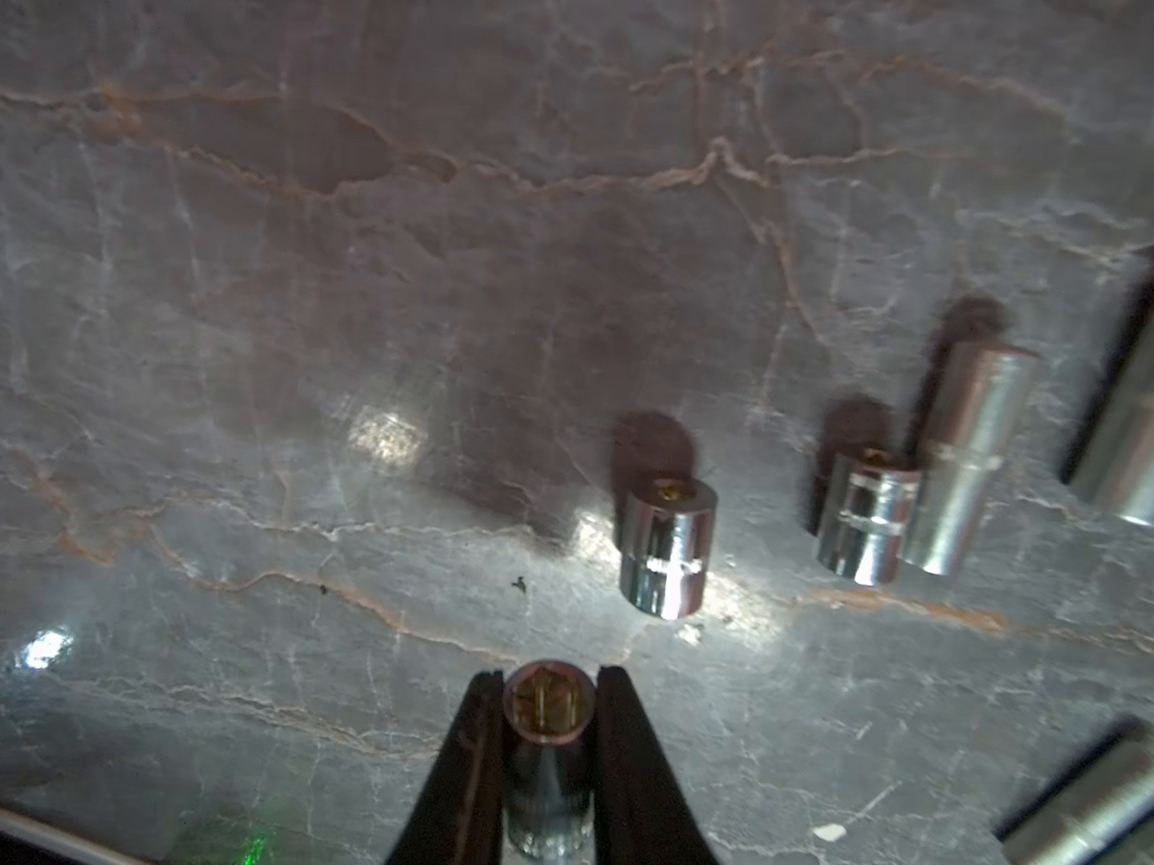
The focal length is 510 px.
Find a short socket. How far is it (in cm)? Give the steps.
Pixel: (669, 514)
Edge pixels: (620, 540), (709, 552)
Apparent span = √((709 − 620)² + (552 − 540)²) = 90 px
True span ≈ 1.9 cm
Depth = focal length × true span / apparent span = 510 × 1.9 / 90 = 10.8 cm
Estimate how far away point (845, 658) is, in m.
0.14
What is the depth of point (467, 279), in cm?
11.3
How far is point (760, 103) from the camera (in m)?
0.10
